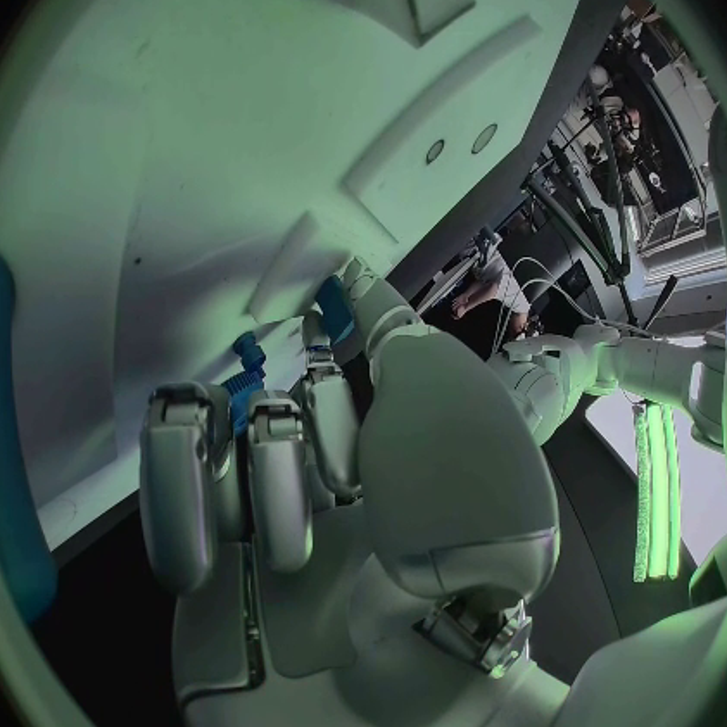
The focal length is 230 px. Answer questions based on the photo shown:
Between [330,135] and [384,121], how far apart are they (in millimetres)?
24

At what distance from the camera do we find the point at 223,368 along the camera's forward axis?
125mm

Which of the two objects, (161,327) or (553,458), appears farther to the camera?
(553,458)

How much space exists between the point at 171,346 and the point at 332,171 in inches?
3.25

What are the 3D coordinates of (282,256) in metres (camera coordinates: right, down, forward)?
(-0.034, -0.036, 0.090)

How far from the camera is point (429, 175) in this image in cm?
10.9

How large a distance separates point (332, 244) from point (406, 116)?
5.7cm

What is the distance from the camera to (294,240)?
88mm

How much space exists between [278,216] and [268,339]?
86mm

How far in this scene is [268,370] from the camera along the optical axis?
0.634ft

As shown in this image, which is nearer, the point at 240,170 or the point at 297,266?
the point at 240,170

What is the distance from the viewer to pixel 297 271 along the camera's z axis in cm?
10.0

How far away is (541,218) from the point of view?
101.5 centimetres

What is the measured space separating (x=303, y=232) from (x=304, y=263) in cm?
1.4

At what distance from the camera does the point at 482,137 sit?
0.334 feet

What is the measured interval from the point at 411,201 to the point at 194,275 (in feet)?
0.384

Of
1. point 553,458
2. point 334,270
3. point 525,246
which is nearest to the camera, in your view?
point 334,270

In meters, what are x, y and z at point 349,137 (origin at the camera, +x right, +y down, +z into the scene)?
(-0.005, -0.063, 0.066)

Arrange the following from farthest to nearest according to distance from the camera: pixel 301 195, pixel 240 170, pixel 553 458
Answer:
pixel 553 458
pixel 301 195
pixel 240 170

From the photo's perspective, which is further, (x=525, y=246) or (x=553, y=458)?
(x=553, y=458)

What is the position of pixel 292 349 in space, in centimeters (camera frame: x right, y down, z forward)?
(-6.3, -1.0, 20.1)

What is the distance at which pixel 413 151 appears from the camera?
82 millimetres

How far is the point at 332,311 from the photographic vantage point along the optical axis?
0.128m
